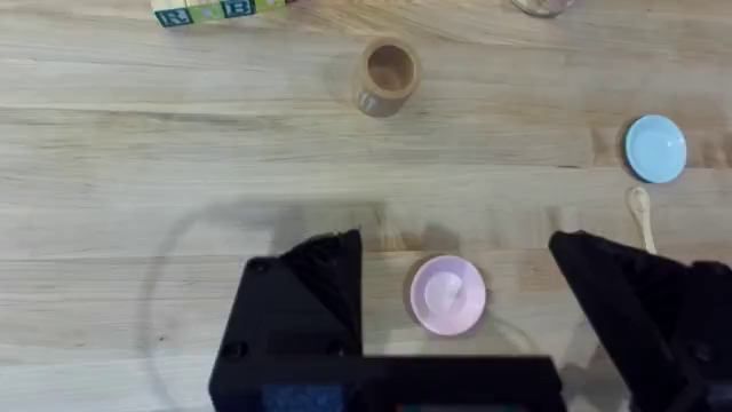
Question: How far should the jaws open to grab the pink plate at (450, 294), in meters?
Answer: The physical width of the pink plate at (450, 294) comes out to 0.082 m.

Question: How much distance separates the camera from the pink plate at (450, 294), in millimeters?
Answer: The camera sees the pink plate at (450, 294) at a depth of 428 mm.

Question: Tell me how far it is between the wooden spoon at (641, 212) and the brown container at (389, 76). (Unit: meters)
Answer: Straight-line distance, the wooden spoon at (641, 212) to the brown container at (389, 76): 0.327 m.

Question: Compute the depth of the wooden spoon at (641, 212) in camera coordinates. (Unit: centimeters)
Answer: Measured from the camera, the wooden spoon at (641, 212) is 47.7 cm away.

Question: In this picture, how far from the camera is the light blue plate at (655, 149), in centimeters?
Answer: The range from the camera to the light blue plate at (655, 149) is 48.3 cm.

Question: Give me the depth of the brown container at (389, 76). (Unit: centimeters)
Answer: The brown container at (389, 76) is at a depth of 42.3 cm.

